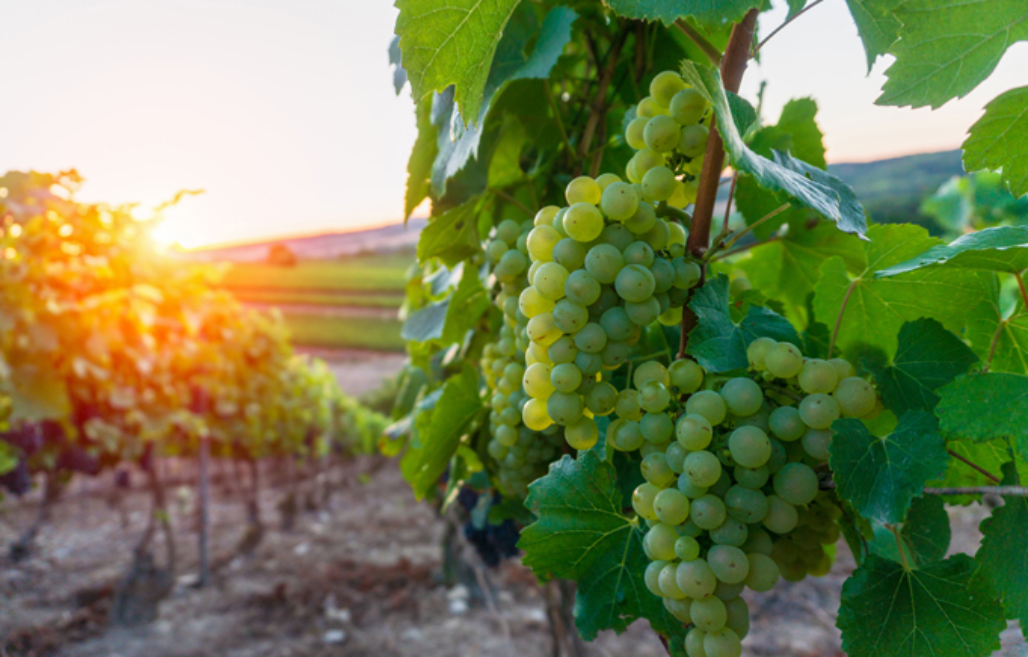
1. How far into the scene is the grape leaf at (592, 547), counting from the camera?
Around 29.0 cm.
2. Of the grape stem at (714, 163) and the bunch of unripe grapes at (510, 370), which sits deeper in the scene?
The bunch of unripe grapes is the farther one.
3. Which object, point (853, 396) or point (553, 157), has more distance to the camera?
Point (553, 157) is farther.
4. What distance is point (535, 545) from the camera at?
28.7 cm or so.
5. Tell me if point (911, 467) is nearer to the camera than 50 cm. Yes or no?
Yes.
